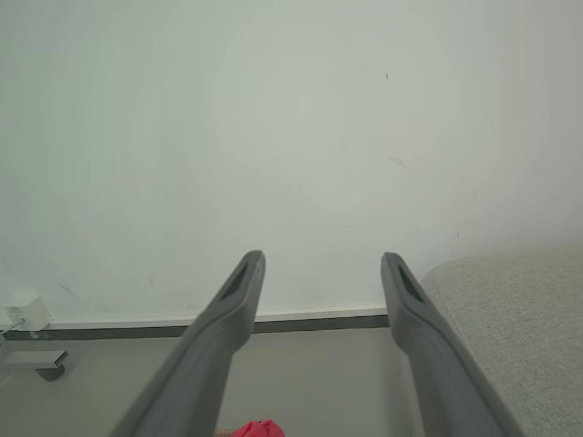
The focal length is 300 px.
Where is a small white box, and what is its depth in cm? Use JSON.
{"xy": [27, 308], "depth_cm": 78.2}
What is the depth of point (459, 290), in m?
0.379
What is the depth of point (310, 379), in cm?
68.4
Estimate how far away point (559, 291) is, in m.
0.317
